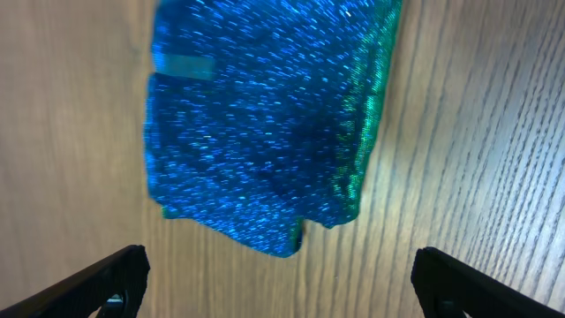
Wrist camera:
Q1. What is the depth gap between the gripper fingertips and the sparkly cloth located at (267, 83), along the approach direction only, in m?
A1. 0.128

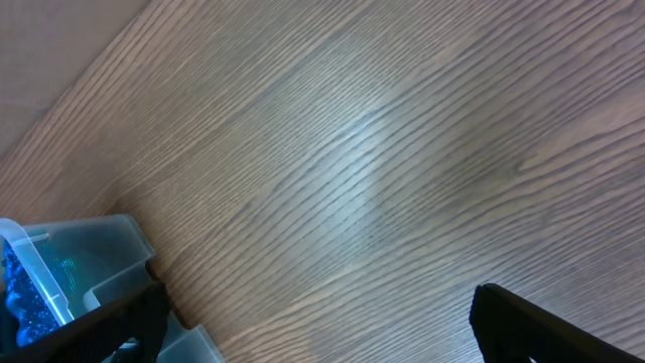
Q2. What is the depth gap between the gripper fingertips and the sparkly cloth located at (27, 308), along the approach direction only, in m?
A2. 0.152

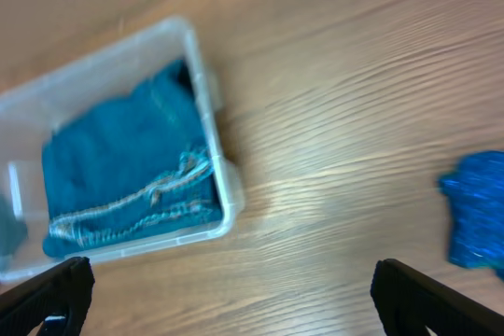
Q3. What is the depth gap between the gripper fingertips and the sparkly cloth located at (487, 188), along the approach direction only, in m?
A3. 0.244

